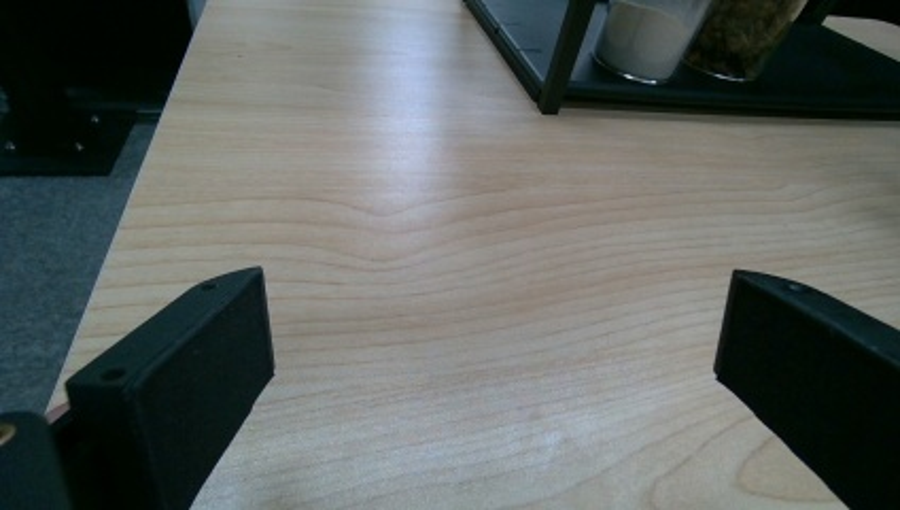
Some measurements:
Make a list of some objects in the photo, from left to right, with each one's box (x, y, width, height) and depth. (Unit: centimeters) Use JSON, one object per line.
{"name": "black metal rack", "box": [465, 0, 435, 119], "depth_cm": 36.1}
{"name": "glass jar", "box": [594, 0, 117, 85], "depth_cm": 28.1}
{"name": "glass jar", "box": [686, 0, 121, 81], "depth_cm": 31.1}

